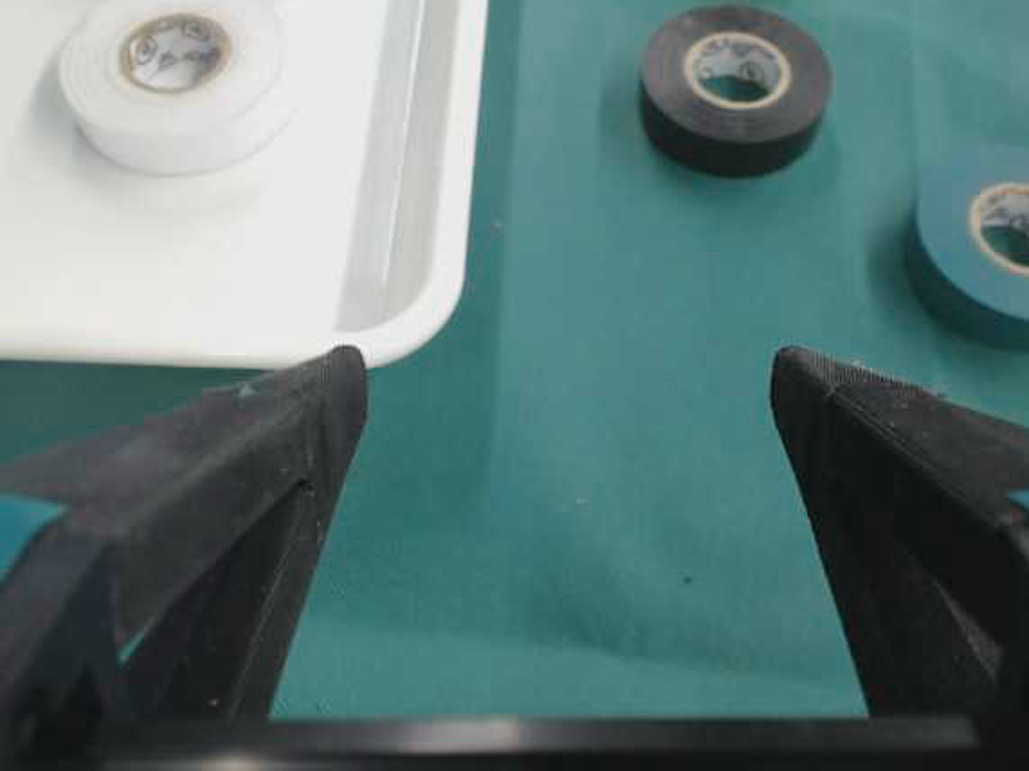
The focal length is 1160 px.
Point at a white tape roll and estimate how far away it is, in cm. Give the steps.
Position in the image: (173, 72)
Opposite edges: (63, 90), (286, 61)
Size in the image = √((286 - 63)² + (90 - 61)²) = 225 px
Actual size ≈ 7.5 cm
Distance from the camera = focal length × actual size / size in the image = 1160 × 7.5 / 225 = 38.7 cm
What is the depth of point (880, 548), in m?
0.137
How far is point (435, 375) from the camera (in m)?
0.354
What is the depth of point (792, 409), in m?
0.159
